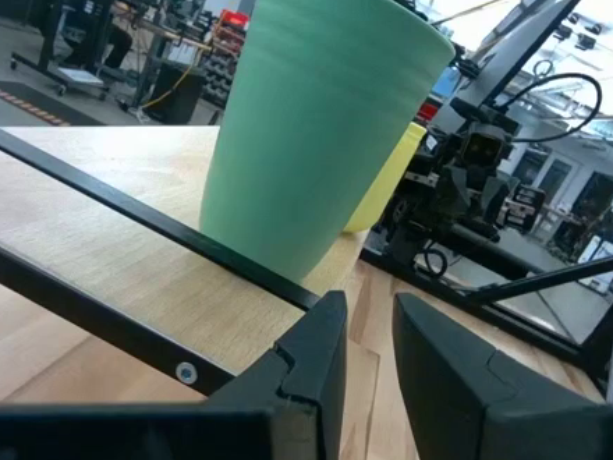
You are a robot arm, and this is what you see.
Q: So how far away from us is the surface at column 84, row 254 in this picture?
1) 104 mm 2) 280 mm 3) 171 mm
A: 3
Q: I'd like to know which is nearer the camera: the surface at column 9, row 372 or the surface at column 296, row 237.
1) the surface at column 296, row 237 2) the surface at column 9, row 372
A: 1
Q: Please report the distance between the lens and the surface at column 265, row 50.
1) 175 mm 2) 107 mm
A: 1
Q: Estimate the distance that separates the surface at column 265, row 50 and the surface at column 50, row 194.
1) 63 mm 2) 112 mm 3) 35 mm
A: 2
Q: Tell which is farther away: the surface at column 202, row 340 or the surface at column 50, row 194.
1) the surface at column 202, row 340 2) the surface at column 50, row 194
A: 2
